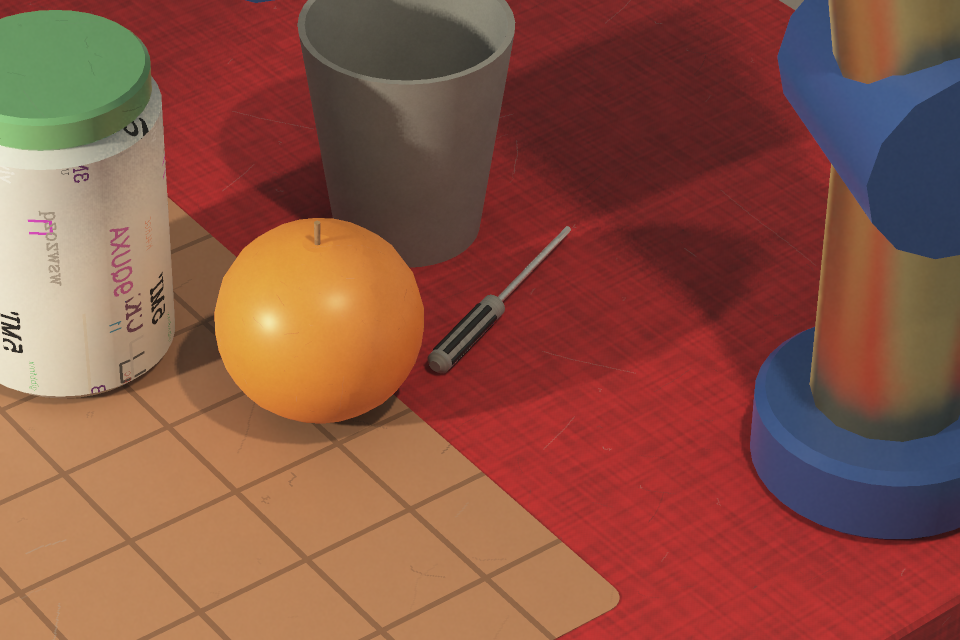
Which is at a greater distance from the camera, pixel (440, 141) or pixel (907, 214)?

Probably pixel (440, 141).

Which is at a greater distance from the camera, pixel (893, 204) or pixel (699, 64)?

Probably pixel (699, 64).

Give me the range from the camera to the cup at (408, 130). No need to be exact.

Roughly 1.3 meters.

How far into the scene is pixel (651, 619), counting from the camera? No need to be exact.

Approximately 1.2 meters.

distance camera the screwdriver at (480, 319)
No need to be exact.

The depth is 1.3 meters.

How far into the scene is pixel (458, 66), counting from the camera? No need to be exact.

It's roughly 1.4 meters from the lens.

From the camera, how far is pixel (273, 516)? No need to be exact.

I'd say 1.2 meters.

